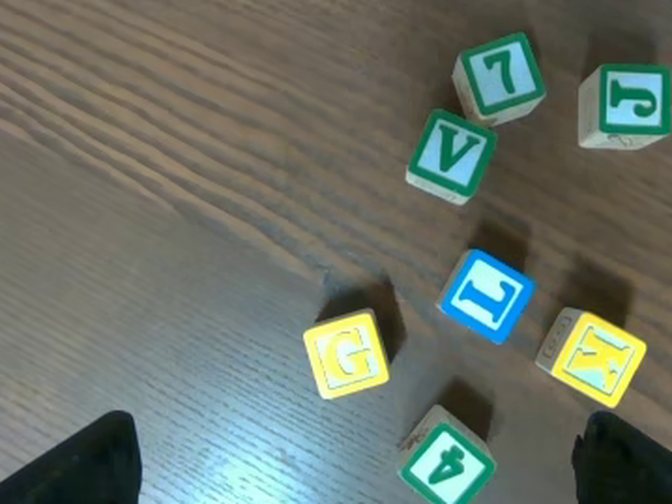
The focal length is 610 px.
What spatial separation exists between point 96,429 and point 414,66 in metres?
0.242

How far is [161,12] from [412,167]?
0.497 ft

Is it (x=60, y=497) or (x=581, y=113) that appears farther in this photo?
(x=581, y=113)

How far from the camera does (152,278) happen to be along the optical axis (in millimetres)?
296

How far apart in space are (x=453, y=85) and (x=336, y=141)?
0.062m

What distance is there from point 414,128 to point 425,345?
102 millimetres

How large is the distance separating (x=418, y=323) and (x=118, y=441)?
205 millimetres

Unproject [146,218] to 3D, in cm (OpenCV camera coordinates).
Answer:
(-9.2, -1.7, 29.7)

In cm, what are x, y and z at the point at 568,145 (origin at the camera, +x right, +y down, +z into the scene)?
(10.9, -5.0, 28.0)

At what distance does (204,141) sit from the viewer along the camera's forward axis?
29.6cm

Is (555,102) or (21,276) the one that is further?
(21,276)

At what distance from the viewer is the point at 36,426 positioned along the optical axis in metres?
0.299

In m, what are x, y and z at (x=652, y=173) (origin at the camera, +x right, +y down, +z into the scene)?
(0.147, -0.037, 0.277)

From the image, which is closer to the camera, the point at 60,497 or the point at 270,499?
the point at 60,497

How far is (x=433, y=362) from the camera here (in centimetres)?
28.3

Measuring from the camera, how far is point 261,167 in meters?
0.293

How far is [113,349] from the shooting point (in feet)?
0.974

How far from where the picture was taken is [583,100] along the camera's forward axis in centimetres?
27.3

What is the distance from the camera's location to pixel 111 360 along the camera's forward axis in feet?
0.974

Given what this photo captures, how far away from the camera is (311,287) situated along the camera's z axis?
28.9 cm

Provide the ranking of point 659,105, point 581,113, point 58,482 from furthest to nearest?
1. point 581,113
2. point 659,105
3. point 58,482

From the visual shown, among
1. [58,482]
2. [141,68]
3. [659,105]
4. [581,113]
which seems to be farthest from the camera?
[141,68]

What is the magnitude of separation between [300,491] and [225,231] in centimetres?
12.7
